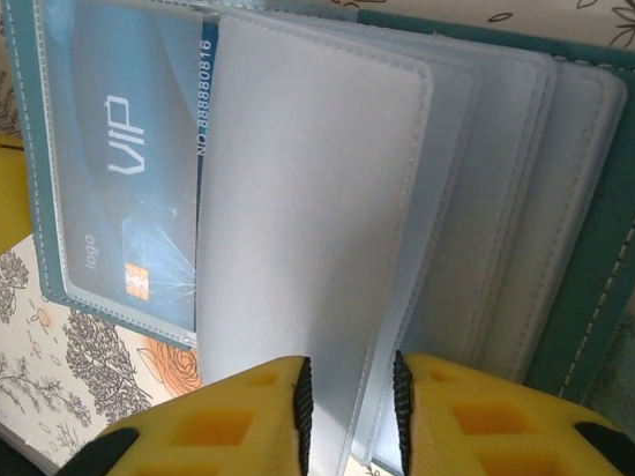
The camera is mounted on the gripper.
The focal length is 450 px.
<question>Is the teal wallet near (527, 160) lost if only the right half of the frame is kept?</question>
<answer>no</answer>
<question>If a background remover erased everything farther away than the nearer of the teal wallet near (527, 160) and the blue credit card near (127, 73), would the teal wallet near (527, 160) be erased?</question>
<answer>no</answer>
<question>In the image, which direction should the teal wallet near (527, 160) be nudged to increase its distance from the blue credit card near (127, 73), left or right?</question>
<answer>right</answer>
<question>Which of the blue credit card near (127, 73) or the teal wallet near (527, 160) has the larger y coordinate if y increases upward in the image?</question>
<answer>the blue credit card</answer>
